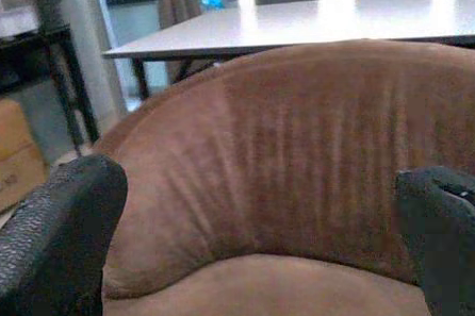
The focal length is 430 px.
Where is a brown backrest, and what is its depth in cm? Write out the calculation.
Position in the image: (274, 153)
Opposite edges: (325, 44), (337, 261)
Size in pixels = √((337 − 325)² + (261 − 44)²) = 217 px
True size ≈ 39.2 cm
Distance = focal length × true size ÷ size in pixels = 430 × 39.2 ÷ 217 = 77.7 cm
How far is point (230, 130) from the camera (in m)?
0.793
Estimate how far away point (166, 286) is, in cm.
78.0
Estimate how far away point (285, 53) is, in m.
0.818
